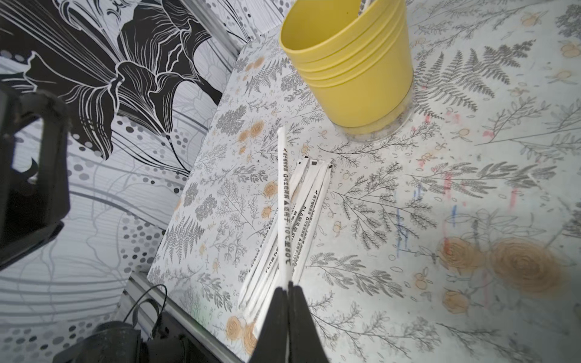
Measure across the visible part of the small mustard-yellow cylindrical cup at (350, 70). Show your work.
Real size ≈ 12.3 cm
Opposite edges: (297, 70), (412, 70)
Size in pixels = 412 - 297 = 115 px
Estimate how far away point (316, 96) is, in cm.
24.0
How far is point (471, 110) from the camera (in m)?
0.228
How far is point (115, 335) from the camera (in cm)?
24.3
